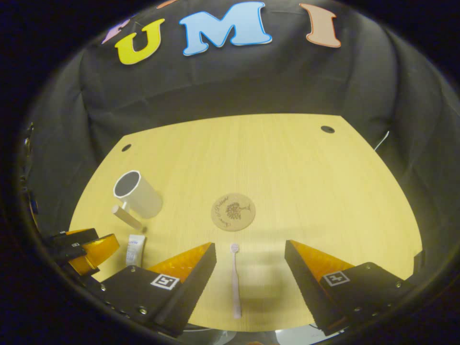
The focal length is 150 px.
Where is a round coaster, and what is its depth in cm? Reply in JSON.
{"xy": [233, 210], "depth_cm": 31.5}
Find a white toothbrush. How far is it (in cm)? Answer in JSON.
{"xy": [235, 246], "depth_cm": 25.9}
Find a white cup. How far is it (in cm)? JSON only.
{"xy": [128, 186], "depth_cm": 28.3}
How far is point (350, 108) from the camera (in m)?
0.55
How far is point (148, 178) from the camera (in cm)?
41.0
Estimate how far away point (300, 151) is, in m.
0.44
